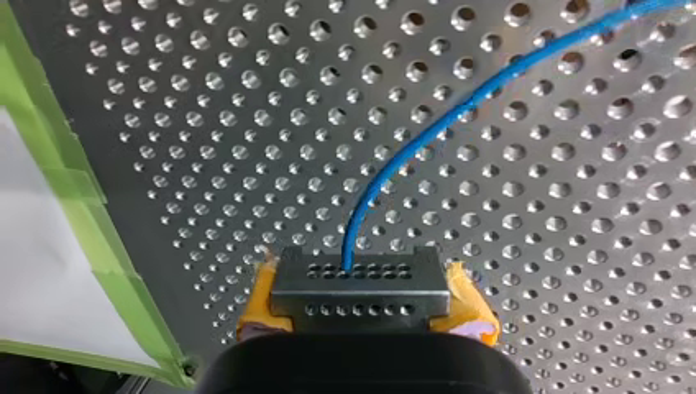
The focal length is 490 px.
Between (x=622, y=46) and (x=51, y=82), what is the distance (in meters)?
0.281

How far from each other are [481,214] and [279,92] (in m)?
0.117

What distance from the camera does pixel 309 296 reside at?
0.362 ft

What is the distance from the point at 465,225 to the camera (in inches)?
10.11

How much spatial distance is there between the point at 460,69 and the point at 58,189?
0.273m

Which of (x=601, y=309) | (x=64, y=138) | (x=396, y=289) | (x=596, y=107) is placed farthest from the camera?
(x=64, y=138)

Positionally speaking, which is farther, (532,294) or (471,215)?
(532,294)

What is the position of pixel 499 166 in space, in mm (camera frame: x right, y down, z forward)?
(70, -21, 230)

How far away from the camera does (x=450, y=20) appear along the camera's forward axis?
0.197 meters

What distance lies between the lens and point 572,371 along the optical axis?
11.89 inches

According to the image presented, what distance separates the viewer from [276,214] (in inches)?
11.35

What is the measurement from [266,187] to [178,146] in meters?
0.054

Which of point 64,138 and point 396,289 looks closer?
point 396,289

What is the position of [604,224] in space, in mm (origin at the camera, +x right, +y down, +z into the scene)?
(121, 6, 235)

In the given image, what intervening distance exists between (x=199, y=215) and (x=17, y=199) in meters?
0.153

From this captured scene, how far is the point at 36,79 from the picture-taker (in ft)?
0.901

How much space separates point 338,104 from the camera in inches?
9.18

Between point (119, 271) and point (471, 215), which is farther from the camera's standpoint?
point (119, 271)

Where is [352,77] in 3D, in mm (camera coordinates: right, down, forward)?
(1, -60, 223)

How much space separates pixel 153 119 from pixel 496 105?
17.9 centimetres

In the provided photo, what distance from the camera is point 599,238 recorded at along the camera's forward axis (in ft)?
0.786

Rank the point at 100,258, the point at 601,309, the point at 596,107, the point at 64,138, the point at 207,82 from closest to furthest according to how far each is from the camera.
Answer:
the point at 596,107, the point at 207,82, the point at 601,309, the point at 64,138, the point at 100,258

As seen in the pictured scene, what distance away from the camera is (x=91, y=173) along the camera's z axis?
31.0 cm
